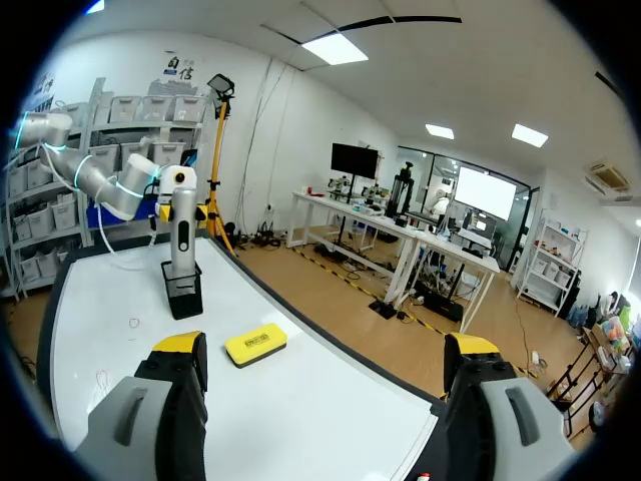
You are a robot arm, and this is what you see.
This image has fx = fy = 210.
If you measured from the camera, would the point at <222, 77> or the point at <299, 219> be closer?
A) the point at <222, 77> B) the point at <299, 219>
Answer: A)
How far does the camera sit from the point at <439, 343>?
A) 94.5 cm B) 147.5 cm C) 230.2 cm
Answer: B)
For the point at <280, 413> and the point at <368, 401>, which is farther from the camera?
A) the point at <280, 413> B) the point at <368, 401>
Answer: B)
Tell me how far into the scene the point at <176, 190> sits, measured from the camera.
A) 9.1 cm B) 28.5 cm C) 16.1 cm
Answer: B)
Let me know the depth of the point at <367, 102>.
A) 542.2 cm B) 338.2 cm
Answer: B)
